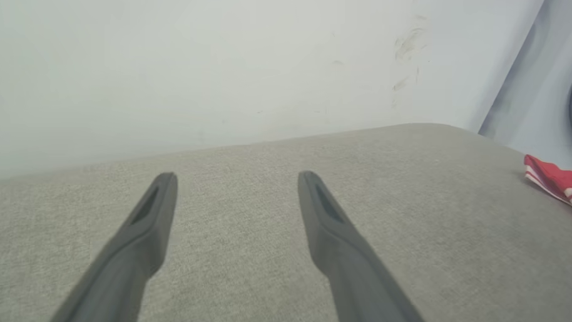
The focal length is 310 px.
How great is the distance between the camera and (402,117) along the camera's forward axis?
82.1 centimetres

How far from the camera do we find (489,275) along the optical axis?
24.6 cm

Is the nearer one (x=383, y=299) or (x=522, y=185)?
(x=383, y=299)

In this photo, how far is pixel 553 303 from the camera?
235 millimetres

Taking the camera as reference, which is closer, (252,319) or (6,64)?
(252,319)

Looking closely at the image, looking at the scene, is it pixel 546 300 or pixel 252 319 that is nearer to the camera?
pixel 252 319

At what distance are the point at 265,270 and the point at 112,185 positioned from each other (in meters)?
0.17

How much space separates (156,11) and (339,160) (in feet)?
1.02

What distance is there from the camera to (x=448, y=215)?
1.018 ft

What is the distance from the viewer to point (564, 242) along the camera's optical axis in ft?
1.02

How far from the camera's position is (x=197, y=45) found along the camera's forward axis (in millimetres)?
446

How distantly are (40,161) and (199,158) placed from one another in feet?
0.83

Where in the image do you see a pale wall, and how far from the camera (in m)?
[163,39], 0.415 m

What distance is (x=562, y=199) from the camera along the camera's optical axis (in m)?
0.39

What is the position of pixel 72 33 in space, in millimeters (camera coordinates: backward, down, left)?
(-350, -160, 265)

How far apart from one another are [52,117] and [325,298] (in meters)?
0.41

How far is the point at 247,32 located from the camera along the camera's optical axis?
1.578ft

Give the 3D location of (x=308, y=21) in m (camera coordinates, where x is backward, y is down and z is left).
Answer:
(-0.536, -0.240, -0.037)
